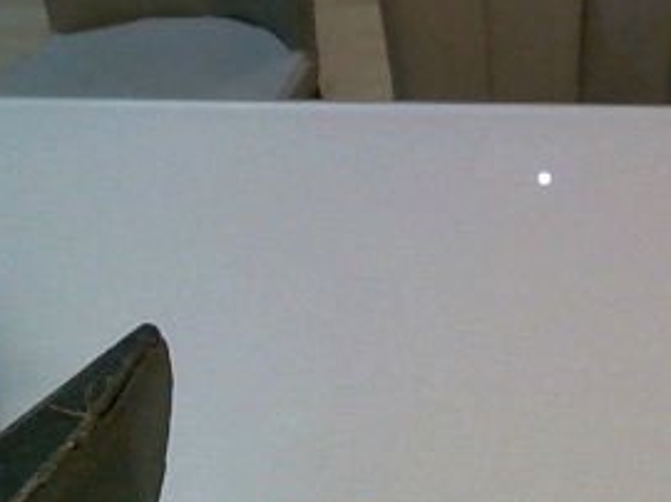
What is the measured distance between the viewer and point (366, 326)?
24.65 inches

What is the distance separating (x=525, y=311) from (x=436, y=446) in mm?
121

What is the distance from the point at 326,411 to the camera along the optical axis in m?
0.57

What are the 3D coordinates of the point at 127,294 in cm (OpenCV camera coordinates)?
(-13.1, 2.6, 67.4)

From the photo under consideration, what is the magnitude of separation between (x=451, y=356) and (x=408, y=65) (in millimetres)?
504

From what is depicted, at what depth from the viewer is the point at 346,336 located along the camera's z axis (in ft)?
2.03

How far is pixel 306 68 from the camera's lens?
1474 mm

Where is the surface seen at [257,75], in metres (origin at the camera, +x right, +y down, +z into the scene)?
(-0.109, -0.252, 1.433)

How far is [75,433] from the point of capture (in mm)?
87

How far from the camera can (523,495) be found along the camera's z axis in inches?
19.93

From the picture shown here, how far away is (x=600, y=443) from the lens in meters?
0.53

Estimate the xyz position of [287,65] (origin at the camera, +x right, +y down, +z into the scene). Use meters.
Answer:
(-0.068, -0.271, 1.453)

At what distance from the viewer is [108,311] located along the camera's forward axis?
65.9cm

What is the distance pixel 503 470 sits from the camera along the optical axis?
52.1cm
